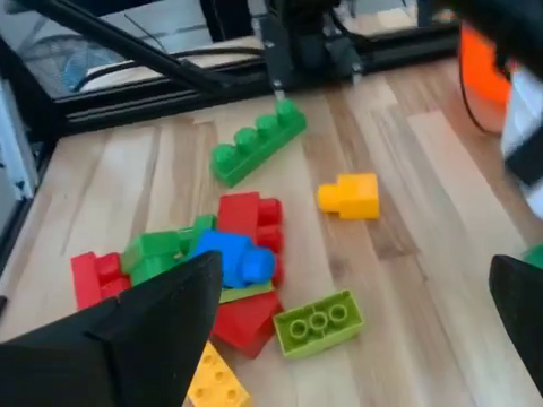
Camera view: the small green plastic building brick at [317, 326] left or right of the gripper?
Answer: For the small green plastic building brick at [317, 326], it's left.
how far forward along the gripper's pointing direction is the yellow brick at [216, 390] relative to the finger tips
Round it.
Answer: About 4 in along the axis.
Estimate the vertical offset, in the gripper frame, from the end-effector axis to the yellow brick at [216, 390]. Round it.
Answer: For the arm to point straight at the yellow brick at [216, 390], its up/down shift in the gripper's own frame is 6 in down.
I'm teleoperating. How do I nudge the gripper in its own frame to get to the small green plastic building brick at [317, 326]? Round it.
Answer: The hand-frame displacement from the fingertips to the small green plastic building brick at [317, 326] is 1 in to the left, 5 in down and 5 in forward.
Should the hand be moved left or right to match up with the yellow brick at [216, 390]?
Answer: Left for the yellow brick at [216, 390].
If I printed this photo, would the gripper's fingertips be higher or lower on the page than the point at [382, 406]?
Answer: The gripper's fingertips are higher in the photo.
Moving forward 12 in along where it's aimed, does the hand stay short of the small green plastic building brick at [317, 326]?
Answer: No.
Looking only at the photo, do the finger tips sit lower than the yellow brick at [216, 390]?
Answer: No.
